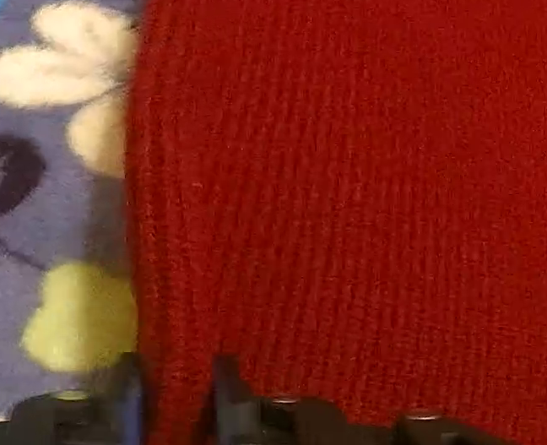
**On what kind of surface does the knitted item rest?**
The knitted item rests on a fabric with a floral print.

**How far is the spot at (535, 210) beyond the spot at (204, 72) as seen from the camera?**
3.1 cm

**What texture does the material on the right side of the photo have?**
A ribbed, knitted texture

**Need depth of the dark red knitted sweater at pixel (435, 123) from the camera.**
23.1 cm

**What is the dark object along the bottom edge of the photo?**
It appears to be the gripper of the device carrying the camera.

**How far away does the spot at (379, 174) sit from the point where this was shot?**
21.2 cm

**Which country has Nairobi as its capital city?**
Nairobi is the capital city of Kenya.

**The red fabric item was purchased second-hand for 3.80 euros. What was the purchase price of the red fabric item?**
3.80 euros

